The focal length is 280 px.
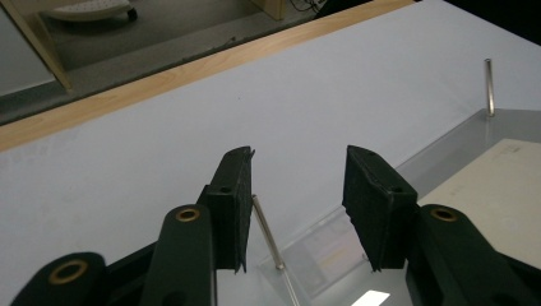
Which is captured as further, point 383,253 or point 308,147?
point 308,147

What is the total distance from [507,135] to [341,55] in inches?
8.80

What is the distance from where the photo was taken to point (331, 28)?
1.538 feet

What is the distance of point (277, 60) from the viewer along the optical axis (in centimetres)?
38.5

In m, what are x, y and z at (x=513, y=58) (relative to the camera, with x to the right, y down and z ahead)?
(0.363, -0.141, 0.408)

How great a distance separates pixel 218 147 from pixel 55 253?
16.4 cm

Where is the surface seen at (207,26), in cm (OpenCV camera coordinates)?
(-35.1, -71.5, 155.5)

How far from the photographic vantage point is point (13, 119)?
109.9 centimetres

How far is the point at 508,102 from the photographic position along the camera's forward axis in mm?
348

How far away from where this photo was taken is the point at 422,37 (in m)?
0.43

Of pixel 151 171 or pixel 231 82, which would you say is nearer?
pixel 151 171

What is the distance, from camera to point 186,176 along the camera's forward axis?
0.27 metres

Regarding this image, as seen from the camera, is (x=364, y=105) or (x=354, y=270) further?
(x=364, y=105)

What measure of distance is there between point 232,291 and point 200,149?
0.14m

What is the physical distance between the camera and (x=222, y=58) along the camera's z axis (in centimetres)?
41.7

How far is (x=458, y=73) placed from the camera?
1.250 ft

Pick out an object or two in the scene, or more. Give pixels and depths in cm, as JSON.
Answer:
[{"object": "thin upright metal post", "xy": [267, 232], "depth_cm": 20.7}]

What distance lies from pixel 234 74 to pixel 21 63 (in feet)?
3.80
